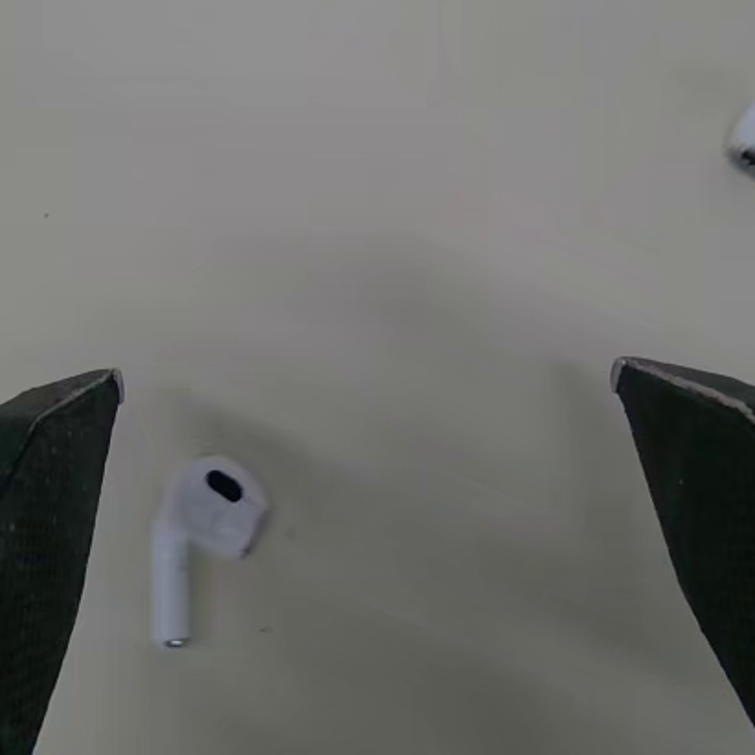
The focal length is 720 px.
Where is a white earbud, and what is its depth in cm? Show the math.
Position in the image: (212, 511)
Edges: (153, 630), (236, 462)
Apparent size = sqrt((236 - 153)^2 + (630 - 462)^2) = 187 px
Real size: about 2.9 cm
Distance = focal length * real size / apparent size = 720 * 2.9 / 187 = 11.2 cm
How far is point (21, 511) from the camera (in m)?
0.069
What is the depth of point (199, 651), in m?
0.111
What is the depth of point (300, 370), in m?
0.125
